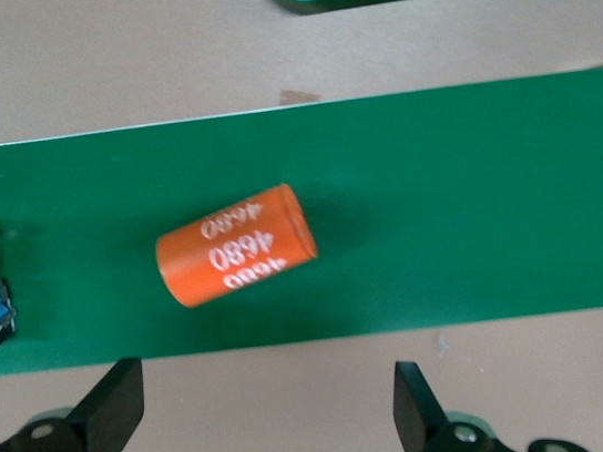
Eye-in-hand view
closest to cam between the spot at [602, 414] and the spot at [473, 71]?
The spot at [473, 71] is in front.

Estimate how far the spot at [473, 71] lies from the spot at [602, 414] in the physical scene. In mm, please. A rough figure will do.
Looks like 314 millimetres.

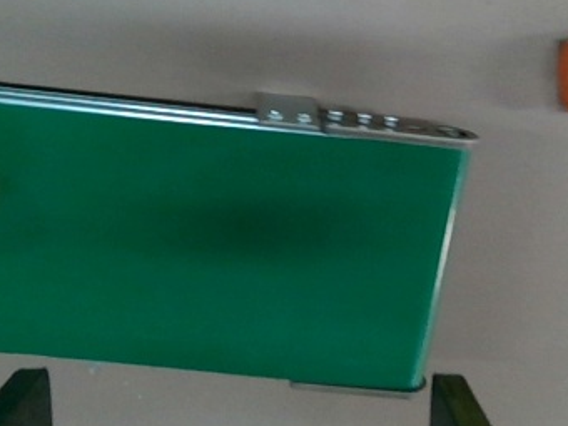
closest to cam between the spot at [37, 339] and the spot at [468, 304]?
The spot at [37, 339] is in front.

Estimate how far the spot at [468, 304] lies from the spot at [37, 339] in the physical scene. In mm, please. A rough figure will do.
Looks like 275 millimetres.

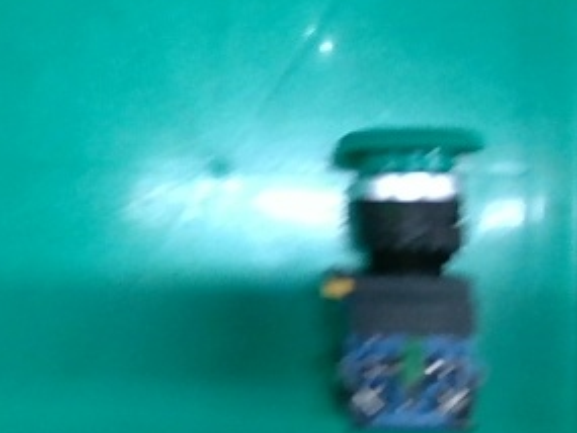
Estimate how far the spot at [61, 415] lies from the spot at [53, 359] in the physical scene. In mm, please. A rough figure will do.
Looks like 17 millimetres.

